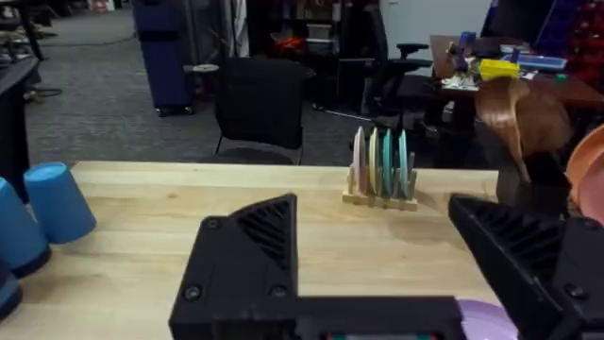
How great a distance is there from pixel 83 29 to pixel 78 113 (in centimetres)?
375.0

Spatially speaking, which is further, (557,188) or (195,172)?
(195,172)

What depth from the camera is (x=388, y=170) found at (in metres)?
0.551

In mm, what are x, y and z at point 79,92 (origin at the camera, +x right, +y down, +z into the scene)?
(-2714, -1005, 4245)

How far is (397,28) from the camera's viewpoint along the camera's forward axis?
3.552 metres

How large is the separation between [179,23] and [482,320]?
362.8 centimetres

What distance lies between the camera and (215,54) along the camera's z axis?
4899 millimetres

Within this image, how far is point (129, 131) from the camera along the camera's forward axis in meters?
3.227

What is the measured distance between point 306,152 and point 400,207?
88.91 inches

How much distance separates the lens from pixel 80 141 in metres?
3.041

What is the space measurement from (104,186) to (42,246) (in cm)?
19.7

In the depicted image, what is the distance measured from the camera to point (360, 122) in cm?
342.7

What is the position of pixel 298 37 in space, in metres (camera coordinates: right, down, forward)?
(-0.007, -1.727, 4.363)

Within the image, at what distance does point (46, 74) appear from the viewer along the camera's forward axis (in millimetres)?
4974

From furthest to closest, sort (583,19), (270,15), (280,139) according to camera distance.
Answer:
1. (270,15)
2. (583,19)
3. (280,139)

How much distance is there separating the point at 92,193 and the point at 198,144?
8.005ft

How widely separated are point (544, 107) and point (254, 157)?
5.071 ft

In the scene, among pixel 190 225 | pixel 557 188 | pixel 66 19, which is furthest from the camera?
pixel 66 19

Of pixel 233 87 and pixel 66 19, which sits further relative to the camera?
pixel 66 19

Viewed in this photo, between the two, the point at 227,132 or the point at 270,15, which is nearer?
the point at 227,132

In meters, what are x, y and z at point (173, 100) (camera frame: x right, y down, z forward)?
(-1.290, -0.745, 3.517)

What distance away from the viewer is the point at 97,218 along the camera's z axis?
57.4 centimetres

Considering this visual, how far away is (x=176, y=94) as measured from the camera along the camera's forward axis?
348.6 cm
